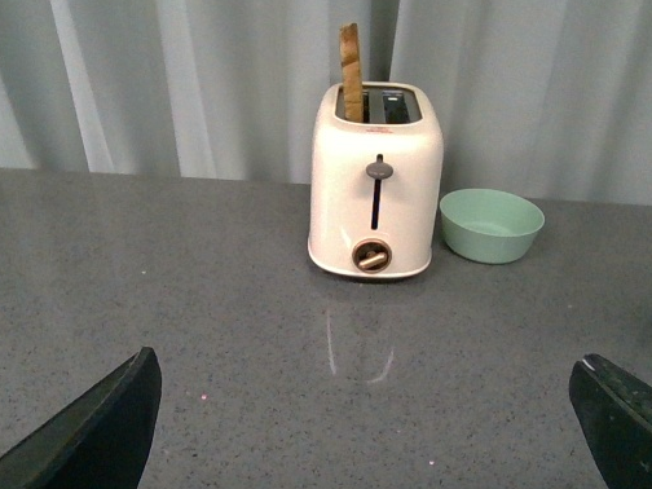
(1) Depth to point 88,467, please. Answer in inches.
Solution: 2.9
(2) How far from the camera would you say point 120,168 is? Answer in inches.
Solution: 31.4
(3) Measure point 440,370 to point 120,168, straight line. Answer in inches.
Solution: 23.3
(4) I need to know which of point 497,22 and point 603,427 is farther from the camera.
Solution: point 497,22
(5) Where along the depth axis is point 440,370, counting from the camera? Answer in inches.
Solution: 17.5
